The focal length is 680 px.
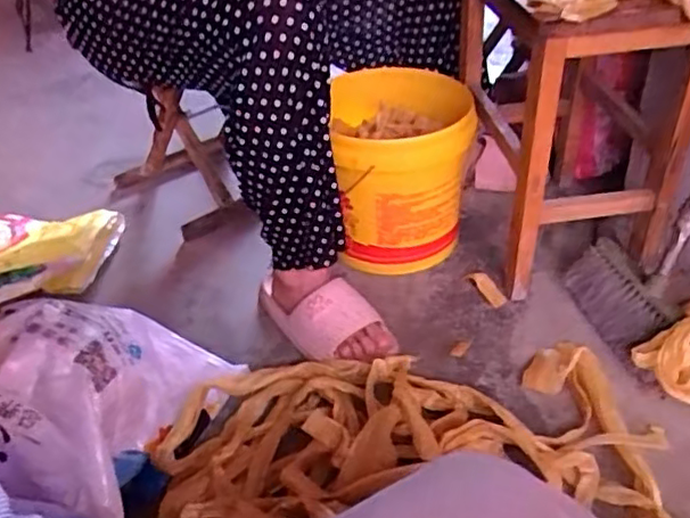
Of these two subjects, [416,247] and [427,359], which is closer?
[427,359]

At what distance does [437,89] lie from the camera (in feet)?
3.45

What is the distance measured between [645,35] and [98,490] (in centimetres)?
73.8

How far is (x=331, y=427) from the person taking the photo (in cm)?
77.3

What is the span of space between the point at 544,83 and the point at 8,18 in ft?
6.22

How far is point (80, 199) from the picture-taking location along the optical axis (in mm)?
1341

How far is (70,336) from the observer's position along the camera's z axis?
0.68 metres

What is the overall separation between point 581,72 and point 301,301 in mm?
572

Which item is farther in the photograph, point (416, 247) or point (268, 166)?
point (416, 247)

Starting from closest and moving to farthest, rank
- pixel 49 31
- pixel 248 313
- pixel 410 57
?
pixel 248 313 → pixel 410 57 → pixel 49 31

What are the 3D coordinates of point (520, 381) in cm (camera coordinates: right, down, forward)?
(22.5, 15.7, 86.8)

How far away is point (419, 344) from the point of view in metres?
0.95

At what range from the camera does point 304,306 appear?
0.93m

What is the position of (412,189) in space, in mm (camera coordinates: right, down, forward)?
(96, -98, 961)

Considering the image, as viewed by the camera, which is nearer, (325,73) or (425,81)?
(325,73)

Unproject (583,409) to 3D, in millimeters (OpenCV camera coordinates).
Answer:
(289, 182, 820)

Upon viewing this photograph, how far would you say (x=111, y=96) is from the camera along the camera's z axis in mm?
1683

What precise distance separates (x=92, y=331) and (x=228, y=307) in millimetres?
342

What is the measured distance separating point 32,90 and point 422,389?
1.43 meters

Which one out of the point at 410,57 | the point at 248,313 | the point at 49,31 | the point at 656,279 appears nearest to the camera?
the point at 656,279

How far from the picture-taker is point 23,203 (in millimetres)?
1372

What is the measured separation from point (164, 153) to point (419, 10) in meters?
0.53

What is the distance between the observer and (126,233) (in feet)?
3.95
